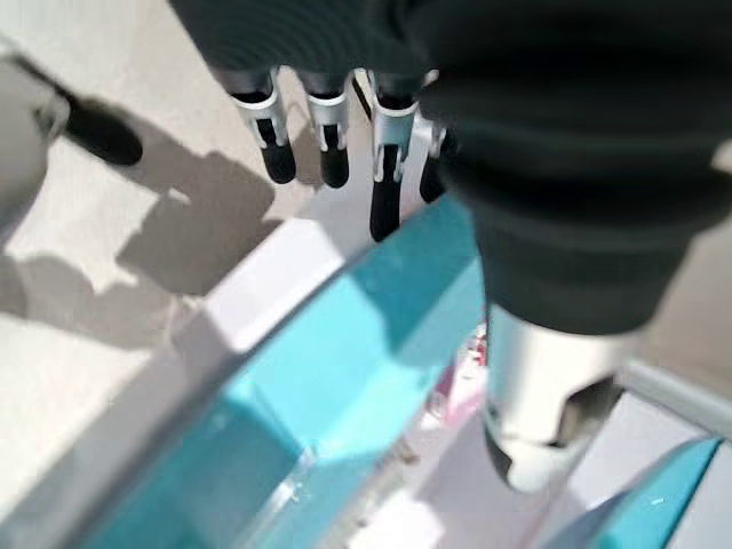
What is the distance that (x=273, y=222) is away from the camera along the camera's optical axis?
0.738m

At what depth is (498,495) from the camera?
339 mm

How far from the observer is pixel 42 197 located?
51.1 cm

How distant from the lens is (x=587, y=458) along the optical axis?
325mm

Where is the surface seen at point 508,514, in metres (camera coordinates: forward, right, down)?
(0.330, 0.137, 0.195)

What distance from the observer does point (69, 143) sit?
51.1 cm

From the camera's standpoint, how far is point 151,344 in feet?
2.167

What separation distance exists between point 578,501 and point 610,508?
0.024 metres

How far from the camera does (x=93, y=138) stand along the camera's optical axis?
1.707 ft

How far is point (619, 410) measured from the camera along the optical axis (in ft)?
1.097

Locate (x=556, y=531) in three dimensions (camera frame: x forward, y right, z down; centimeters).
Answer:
(30.5, 16.7, 19.5)

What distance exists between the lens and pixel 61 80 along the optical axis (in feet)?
1.599

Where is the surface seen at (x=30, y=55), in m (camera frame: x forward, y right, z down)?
(0.463, -0.432, -0.324)
